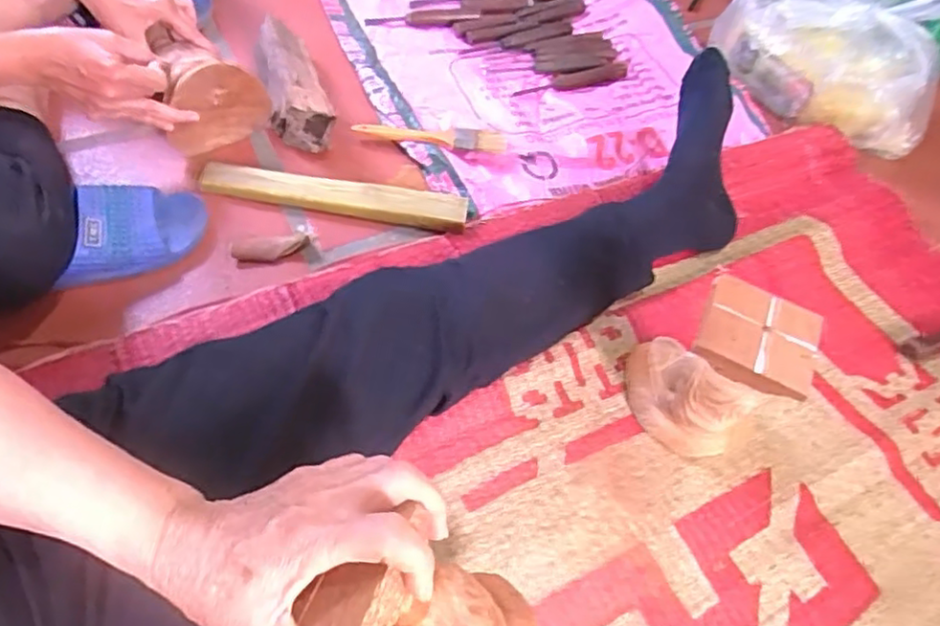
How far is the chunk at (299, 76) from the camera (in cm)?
77.3
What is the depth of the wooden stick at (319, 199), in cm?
70.4
